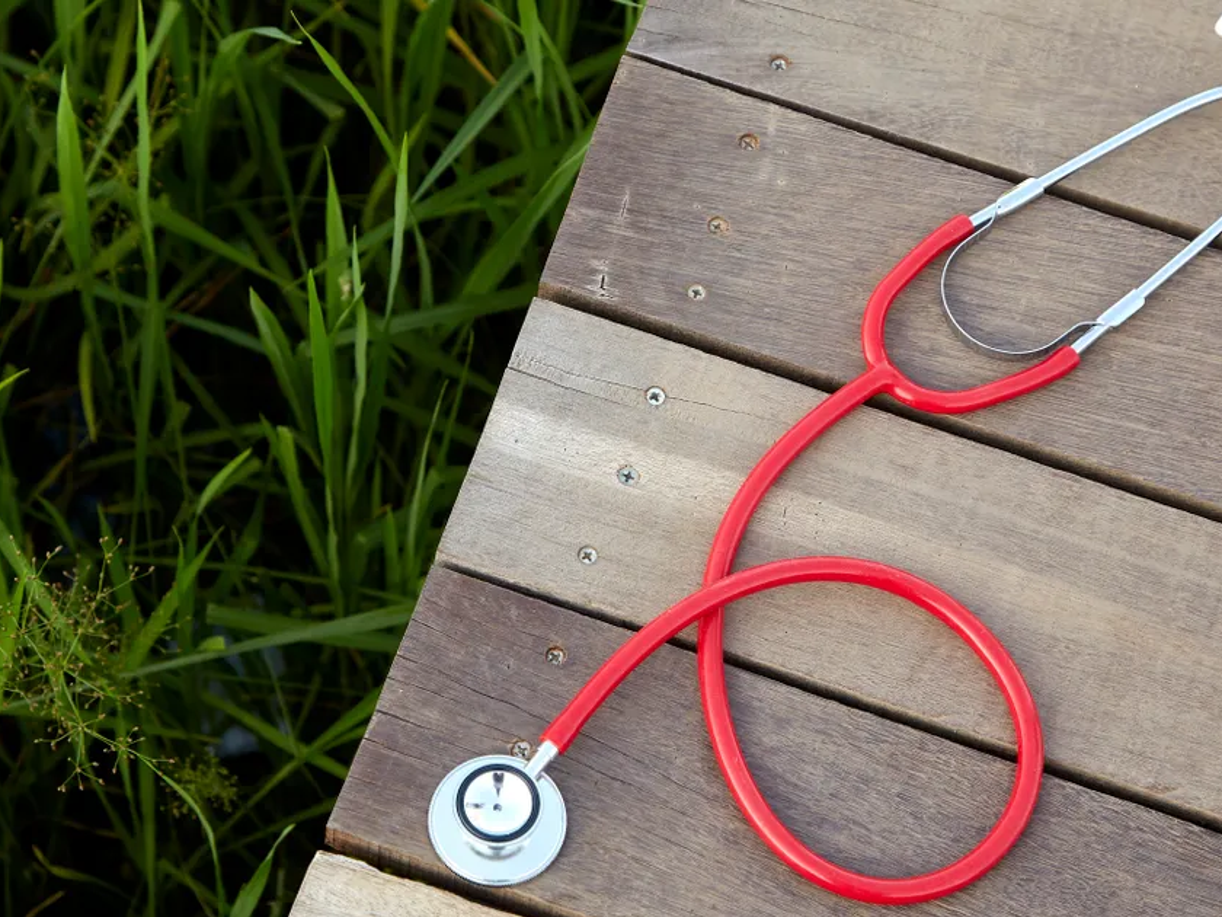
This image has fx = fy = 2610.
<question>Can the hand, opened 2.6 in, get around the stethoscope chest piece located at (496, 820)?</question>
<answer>yes</answer>
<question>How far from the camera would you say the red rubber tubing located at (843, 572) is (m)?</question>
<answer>0.962 m</answer>
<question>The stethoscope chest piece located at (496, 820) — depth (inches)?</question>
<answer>36.0 in</answer>
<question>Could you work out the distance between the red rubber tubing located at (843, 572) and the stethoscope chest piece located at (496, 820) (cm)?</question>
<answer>16.0 cm</answer>
